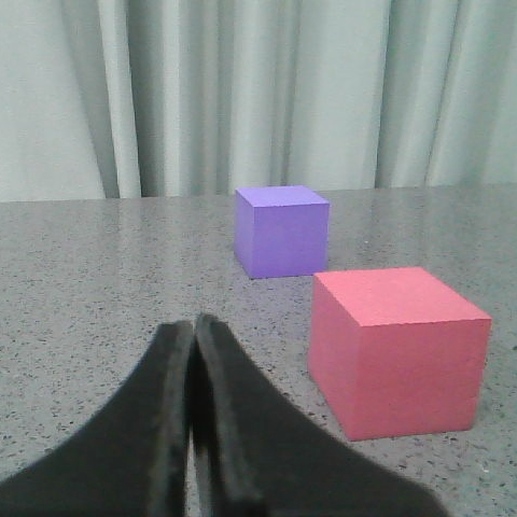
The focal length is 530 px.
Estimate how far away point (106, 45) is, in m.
0.597
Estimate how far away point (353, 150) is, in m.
0.678
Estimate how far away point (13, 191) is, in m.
0.643
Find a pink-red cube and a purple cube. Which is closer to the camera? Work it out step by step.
Pink-red cube: at (397, 352), depth: about 23.0 cm
Purple cube: at (280, 231), depth: about 40.4 cm
Depths: 23.0 < 40.4
Closer: pink-red cube
